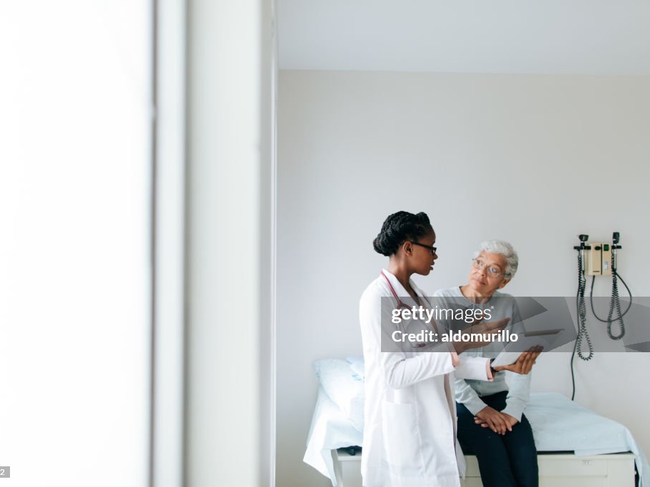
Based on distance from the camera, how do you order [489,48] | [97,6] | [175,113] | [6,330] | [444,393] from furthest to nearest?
[489,48]
[444,393]
[175,113]
[97,6]
[6,330]

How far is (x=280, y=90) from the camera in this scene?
2655 mm

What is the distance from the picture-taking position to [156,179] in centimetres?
47

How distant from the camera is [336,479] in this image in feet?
6.40

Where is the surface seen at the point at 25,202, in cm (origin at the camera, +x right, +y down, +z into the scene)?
(-19, -3, 29)

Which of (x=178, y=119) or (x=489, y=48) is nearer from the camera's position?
(x=178, y=119)

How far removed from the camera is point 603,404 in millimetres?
2780

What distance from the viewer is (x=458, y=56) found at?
2.53 m

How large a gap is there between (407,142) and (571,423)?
161cm

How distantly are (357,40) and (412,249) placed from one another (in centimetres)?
117

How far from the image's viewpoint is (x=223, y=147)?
1.66ft

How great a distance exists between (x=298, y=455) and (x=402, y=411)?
1192 millimetres

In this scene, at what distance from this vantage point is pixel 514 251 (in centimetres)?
222

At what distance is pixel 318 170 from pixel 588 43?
1503 millimetres

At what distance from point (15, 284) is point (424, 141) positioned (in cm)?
264

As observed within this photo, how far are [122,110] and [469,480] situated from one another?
1996 mm

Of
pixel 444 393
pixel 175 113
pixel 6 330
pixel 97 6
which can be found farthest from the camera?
pixel 444 393

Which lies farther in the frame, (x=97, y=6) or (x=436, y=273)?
(x=436, y=273)

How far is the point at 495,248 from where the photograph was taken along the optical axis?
7.26ft

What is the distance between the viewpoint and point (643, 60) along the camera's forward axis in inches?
103

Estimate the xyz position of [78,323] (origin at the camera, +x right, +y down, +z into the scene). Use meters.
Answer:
(-0.18, 0.06, 0.35)

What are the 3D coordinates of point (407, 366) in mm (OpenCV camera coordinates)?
(270, 408, 1577)

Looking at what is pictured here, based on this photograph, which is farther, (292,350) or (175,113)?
(292,350)
